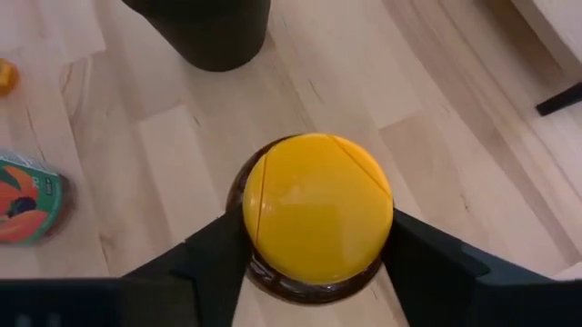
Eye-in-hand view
Prompt: Need depth of the orange label at (23, 200) from the camera. Give it in centimeters.
Response: 18.1 centimetres.

Prompt: Need depth of the yellow cap at (316, 216) from the camera. Give it in centimeters.
Response: 9.0 centimetres.

Prompt: Could you tell me whether the yellow cap at (316, 216) would fit into a gap 2 centimetres wide?
Response: No.

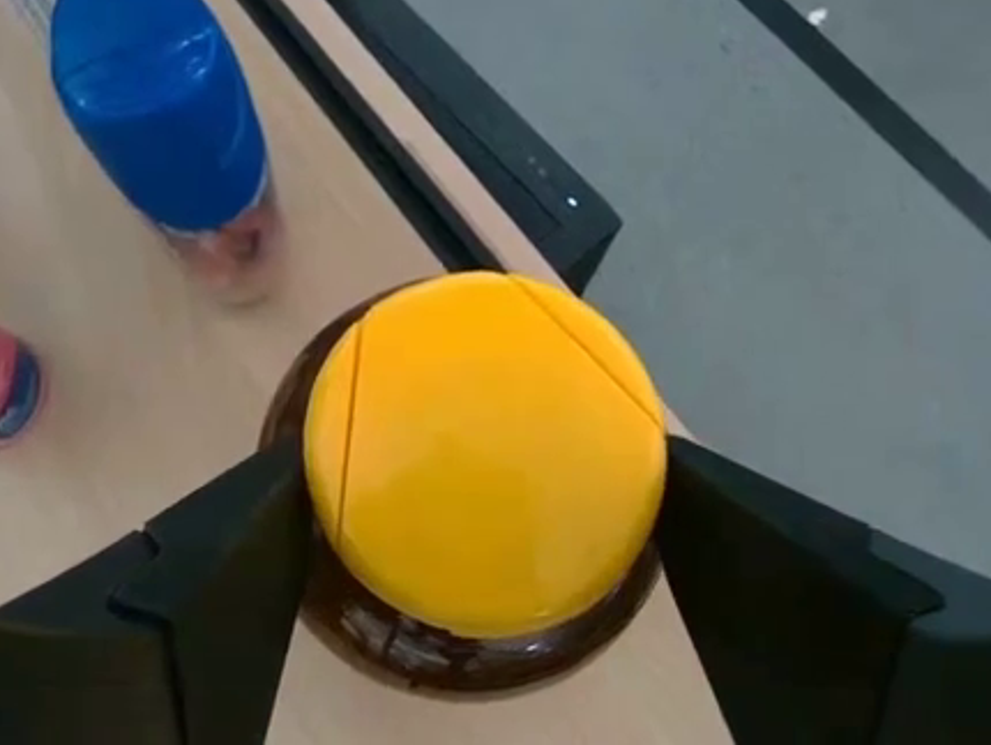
Prompt: Need depth of the yellow cap at (485, 450) from the camera. Give it in centimeters.
Response: 9.3 centimetres.

